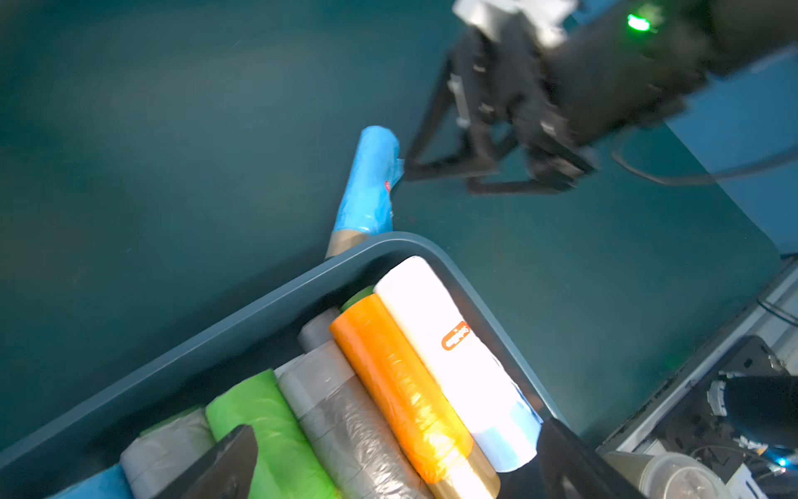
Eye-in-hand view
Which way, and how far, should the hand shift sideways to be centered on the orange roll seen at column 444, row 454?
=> right by 3.3 centimeters
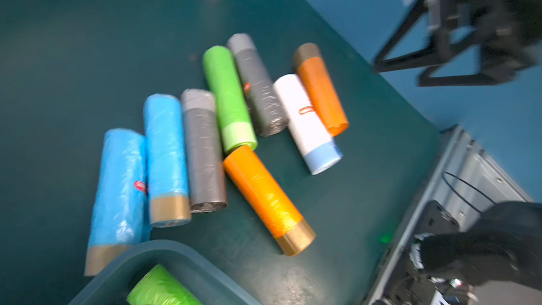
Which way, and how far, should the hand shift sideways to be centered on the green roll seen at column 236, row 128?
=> left by 3.2 centimeters
